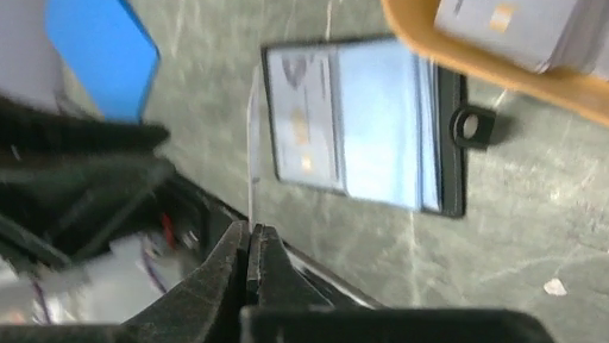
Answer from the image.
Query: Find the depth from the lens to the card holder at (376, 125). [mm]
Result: 309 millimetres
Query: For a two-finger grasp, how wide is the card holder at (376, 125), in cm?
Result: 10.4 centimetres
